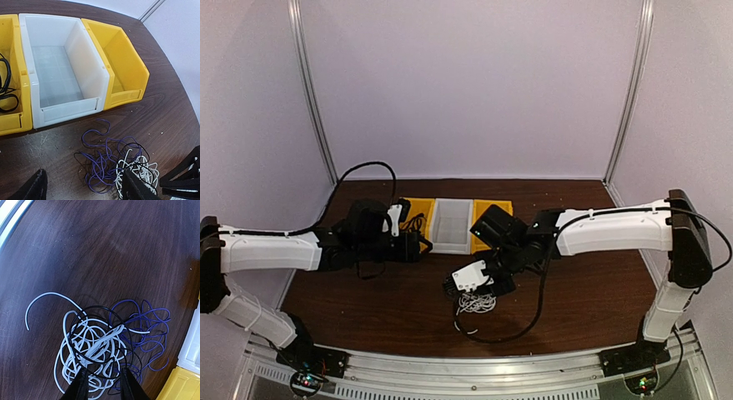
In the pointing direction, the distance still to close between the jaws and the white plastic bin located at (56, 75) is 0.197 m.
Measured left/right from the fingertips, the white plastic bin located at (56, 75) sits 0.054 m to the left.
